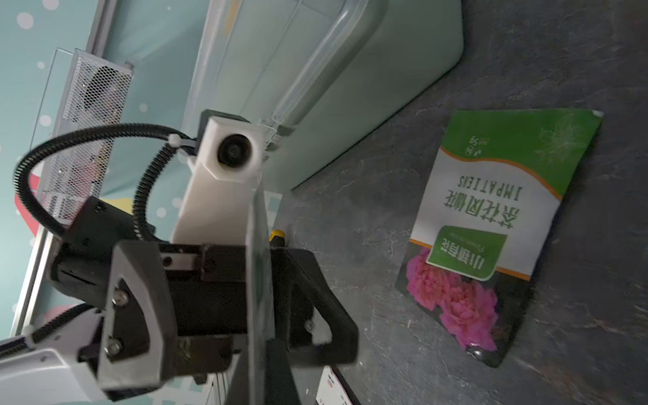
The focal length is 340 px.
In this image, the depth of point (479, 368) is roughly 234 mm.
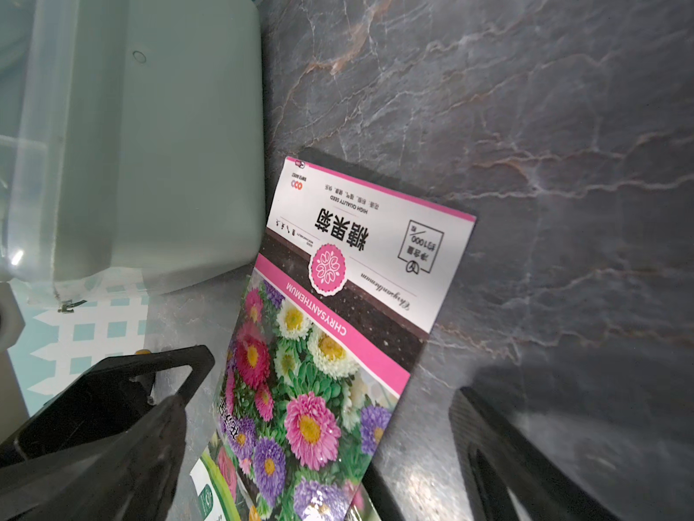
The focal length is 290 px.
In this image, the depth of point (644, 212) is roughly 77 mm.
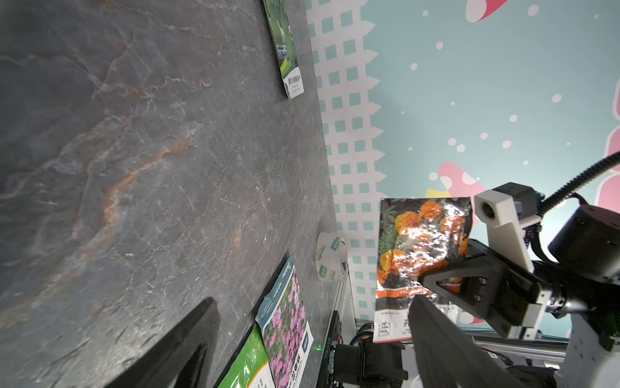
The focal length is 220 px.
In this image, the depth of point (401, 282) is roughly 256 mm.
